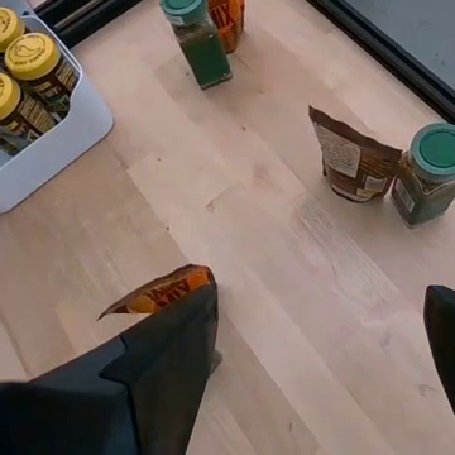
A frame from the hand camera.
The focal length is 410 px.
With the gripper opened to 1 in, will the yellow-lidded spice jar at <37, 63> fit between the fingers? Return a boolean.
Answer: False
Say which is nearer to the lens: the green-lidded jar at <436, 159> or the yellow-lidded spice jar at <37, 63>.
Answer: The green-lidded jar.
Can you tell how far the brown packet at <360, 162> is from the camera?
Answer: 13.6 in.
